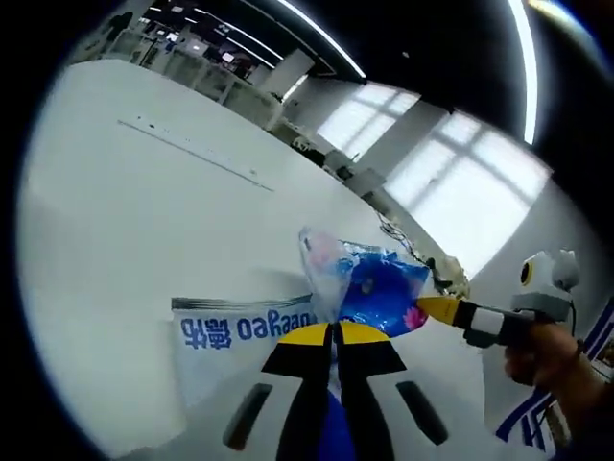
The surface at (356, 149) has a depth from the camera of three hundred twenty-nine centimetres.
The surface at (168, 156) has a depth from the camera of seventeen centimetres.
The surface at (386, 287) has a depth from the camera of seventeen centimetres.
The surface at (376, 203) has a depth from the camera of two hundred thirty-five centimetres.
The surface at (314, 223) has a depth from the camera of thirty-six centimetres.
